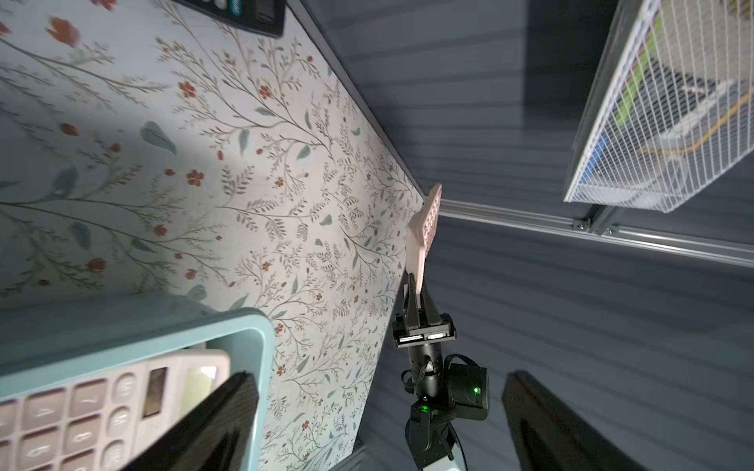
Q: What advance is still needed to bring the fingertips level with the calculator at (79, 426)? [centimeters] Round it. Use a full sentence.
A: The axial distance from the jaws to the calculator at (79, 426) is 3 cm.
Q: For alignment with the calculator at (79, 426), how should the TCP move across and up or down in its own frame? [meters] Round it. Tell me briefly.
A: Shift 0.18 m to the left and 0.08 m down.
